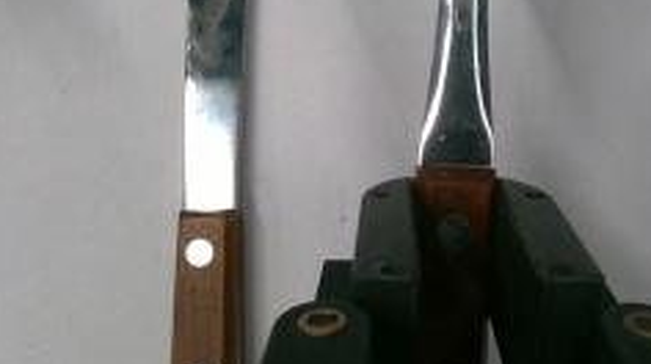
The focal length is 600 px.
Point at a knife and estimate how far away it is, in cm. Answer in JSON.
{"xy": [208, 296], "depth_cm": 12.7}
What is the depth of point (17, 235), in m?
0.141
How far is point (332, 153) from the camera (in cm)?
13.6
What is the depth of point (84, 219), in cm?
14.0
